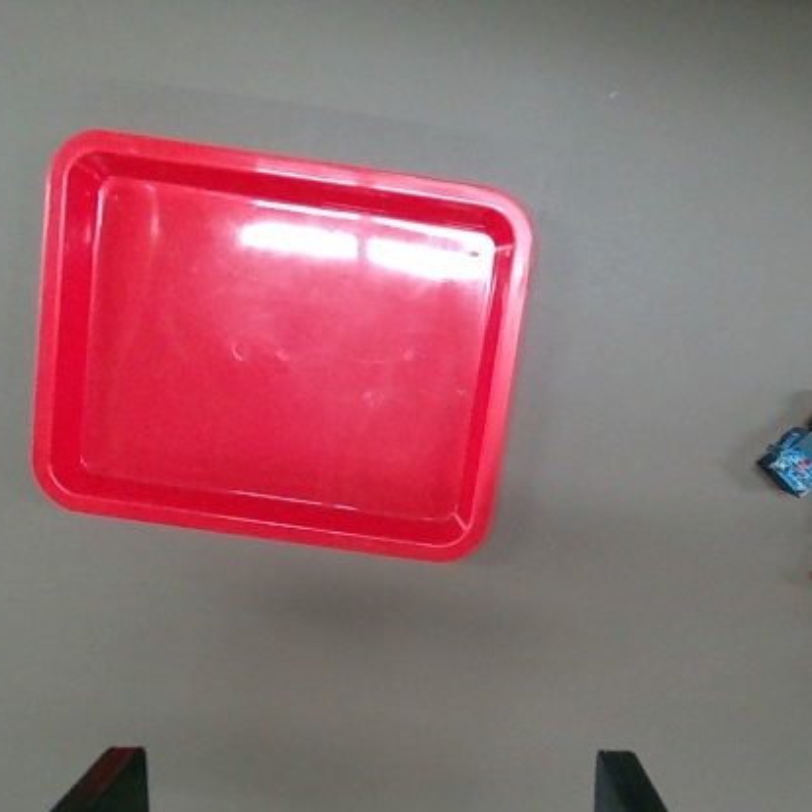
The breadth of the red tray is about 12.9 inches.
